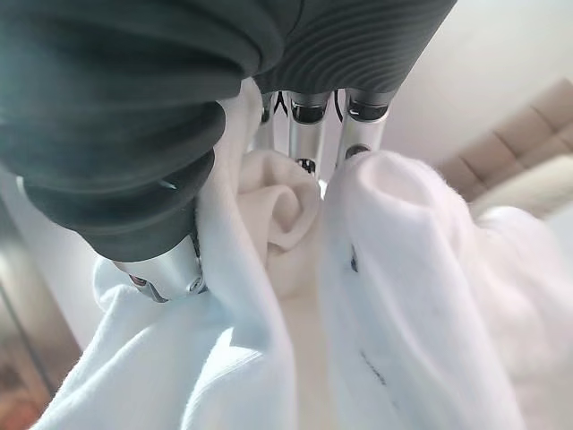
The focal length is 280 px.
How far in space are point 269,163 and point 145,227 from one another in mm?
48

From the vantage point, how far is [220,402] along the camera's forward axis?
0.226ft

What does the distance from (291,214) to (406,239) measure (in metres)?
0.036

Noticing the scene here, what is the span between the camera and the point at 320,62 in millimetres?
75

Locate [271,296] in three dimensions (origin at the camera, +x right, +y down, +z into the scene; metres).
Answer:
(0.000, 0.018, 0.076)

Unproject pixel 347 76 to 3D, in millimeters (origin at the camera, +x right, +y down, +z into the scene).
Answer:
(21, -44, 81)

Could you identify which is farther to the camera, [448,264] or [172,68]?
[448,264]

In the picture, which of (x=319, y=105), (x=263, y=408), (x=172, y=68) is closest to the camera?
(x=172, y=68)

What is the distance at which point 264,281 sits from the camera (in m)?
0.076

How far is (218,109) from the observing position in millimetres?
66

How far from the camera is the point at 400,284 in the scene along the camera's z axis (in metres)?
0.073

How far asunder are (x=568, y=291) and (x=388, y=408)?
67mm

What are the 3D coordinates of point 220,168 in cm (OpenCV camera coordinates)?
(-1.4, -1.6, 7.4)

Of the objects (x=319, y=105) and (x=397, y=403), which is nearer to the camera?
(x=397, y=403)

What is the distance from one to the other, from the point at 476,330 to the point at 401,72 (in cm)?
7.4

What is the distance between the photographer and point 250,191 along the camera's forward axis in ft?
0.300

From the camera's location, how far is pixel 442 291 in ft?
0.234

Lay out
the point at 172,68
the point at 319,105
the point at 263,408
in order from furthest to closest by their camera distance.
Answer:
the point at 319,105 → the point at 263,408 → the point at 172,68

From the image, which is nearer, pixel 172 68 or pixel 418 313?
pixel 172 68

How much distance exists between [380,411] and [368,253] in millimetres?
42

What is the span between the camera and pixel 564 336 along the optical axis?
80mm

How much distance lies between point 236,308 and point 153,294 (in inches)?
1.15

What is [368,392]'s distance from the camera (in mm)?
77
